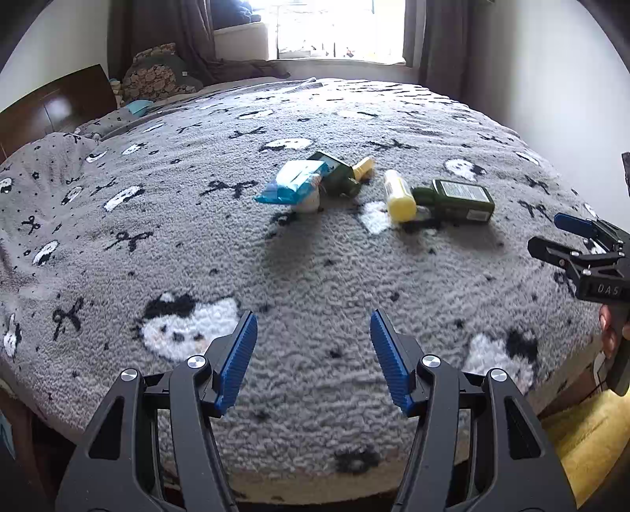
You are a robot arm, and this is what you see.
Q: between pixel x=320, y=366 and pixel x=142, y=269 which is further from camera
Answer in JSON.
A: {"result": "pixel x=142, y=269"}
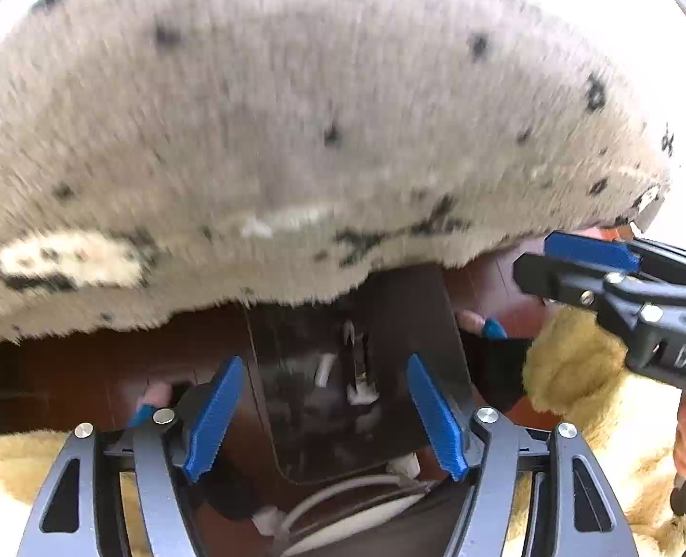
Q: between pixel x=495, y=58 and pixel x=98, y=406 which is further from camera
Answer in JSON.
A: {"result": "pixel x=98, y=406"}
